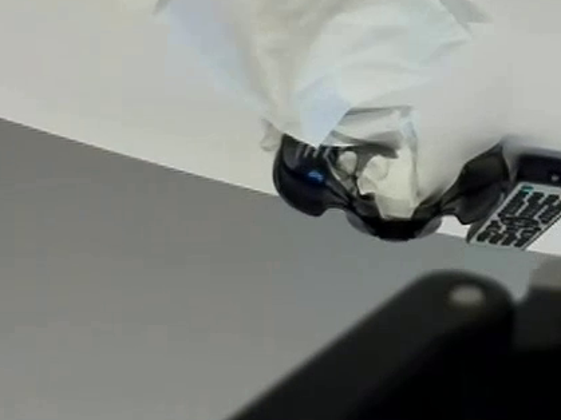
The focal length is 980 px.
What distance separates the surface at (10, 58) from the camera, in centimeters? 61 cm
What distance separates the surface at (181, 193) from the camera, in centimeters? 251 cm
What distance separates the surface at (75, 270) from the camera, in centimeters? 242 cm
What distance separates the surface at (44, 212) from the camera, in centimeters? 244 cm
